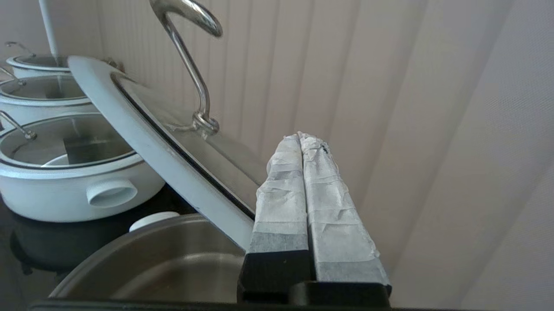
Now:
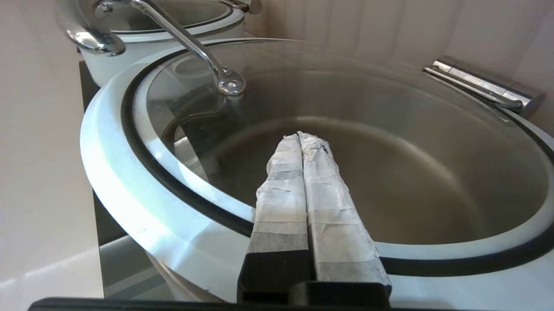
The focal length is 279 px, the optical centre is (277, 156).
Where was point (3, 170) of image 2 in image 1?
out of view
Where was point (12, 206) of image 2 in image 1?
out of view
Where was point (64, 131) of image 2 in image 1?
out of view
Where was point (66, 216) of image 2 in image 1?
out of view
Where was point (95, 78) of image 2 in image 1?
[5, 200]
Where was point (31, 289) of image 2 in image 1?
out of view
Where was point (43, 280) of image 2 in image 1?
out of view
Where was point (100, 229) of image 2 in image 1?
out of view
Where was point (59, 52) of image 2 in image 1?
out of view
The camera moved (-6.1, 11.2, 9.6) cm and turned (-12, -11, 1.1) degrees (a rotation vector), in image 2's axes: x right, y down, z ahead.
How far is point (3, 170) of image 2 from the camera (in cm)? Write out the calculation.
In image 1: out of view, so can't triangulate
Depth by eye ≈ 35.8 cm
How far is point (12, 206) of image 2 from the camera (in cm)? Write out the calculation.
In image 1: out of view, so can't triangulate
Depth by eye ≈ 30.9 cm
